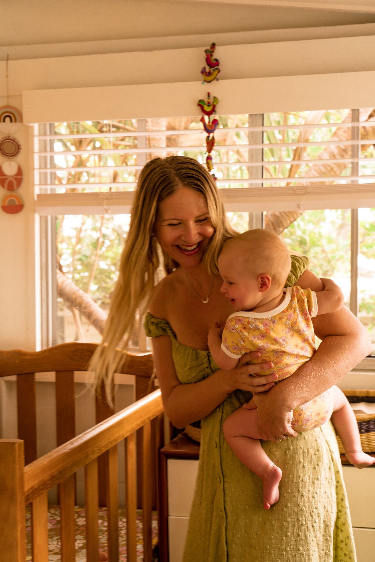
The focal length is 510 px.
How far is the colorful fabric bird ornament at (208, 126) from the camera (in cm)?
230.7
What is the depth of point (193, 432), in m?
1.964
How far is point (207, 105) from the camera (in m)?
2.316
